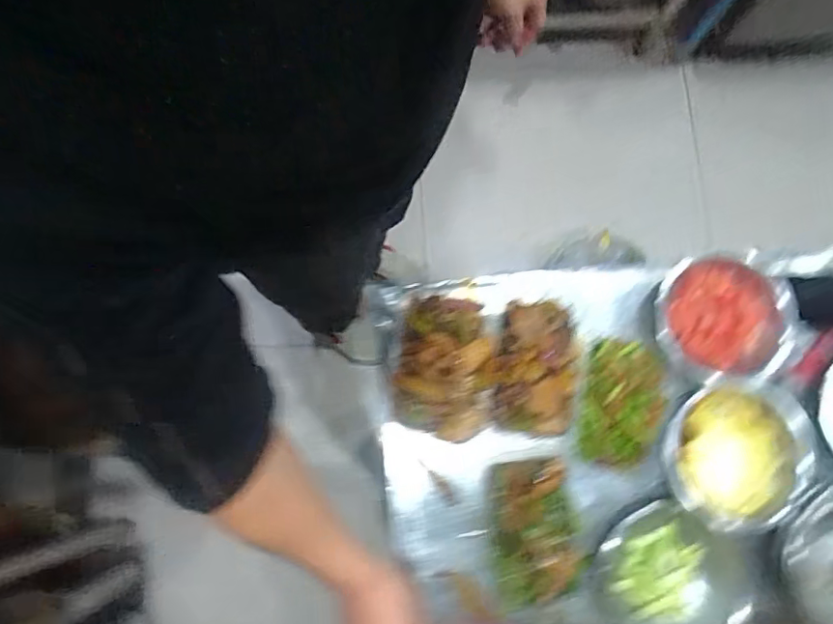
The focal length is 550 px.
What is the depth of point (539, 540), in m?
0.56
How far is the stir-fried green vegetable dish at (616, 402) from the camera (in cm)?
61.1
